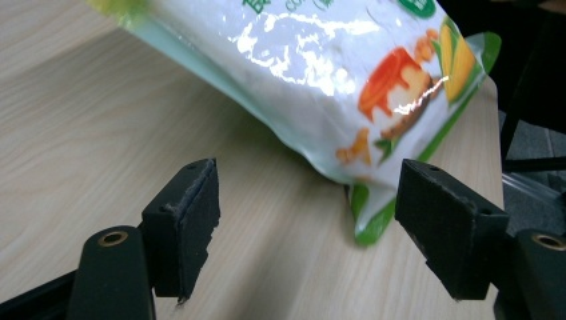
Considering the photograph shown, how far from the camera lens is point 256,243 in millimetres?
147

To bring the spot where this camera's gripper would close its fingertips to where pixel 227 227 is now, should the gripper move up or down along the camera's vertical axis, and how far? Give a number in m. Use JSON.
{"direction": "down", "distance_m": 0.028}

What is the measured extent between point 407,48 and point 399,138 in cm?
4.4

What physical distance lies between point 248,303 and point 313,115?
3.51 inches

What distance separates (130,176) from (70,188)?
0.03 m

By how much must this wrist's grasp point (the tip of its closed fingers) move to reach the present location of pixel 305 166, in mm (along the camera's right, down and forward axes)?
(4, -3, 70)

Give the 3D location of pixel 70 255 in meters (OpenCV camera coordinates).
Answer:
(-0.093, 0.042, 0.126)

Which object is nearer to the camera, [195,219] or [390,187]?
[195,219]

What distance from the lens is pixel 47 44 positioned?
0.20m

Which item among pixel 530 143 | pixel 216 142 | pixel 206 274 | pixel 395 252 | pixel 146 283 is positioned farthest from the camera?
pixel 530 143

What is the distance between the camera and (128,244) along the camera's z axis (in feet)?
0.21

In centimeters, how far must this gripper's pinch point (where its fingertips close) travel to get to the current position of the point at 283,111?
3.3

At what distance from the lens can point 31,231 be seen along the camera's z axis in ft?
0.42

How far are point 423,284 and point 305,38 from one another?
139mm

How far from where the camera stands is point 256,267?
14.0cm

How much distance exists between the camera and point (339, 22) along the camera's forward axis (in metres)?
0.13

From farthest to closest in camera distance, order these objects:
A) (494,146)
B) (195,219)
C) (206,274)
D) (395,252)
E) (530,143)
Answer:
1. (530,143)
2. (494,146)
3. (395,252)
4. (206,274)
5. (195,219)

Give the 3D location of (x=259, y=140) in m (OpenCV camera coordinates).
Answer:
(-0.014, -0.012, 0.187)

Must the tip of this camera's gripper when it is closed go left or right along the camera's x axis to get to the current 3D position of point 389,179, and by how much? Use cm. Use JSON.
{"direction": "right", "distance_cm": 4.0}

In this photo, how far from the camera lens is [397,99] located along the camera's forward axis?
136mm

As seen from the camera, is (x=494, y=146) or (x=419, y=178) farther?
(x=494, y=146)

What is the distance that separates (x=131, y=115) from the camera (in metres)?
0.18

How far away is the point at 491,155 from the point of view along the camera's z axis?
0.23 metres

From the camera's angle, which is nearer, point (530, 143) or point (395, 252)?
point (395, 252)

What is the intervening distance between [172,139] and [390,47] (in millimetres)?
130

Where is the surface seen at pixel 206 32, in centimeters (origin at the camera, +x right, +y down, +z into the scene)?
(-3.1, -5.2, 11.8)

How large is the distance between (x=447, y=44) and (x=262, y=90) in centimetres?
10.2
